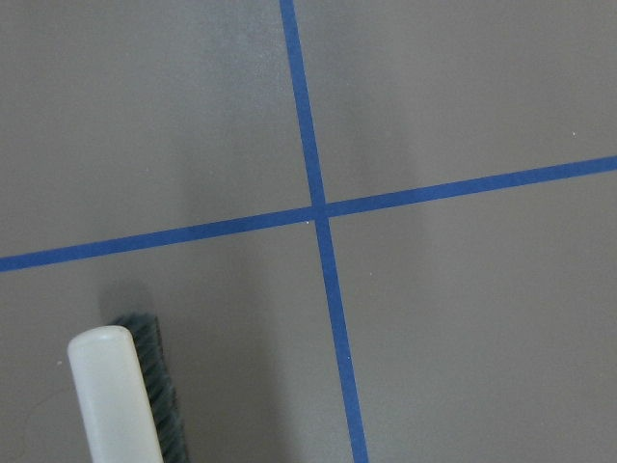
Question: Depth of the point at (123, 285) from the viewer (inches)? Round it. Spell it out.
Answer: twelve inches

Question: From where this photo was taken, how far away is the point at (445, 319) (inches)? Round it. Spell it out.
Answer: twelve inches

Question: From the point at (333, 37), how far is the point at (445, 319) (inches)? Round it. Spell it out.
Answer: nine inches

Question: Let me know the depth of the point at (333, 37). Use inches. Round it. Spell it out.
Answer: thirteen inches

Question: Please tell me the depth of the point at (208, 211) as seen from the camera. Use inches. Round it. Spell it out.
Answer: twelve inches

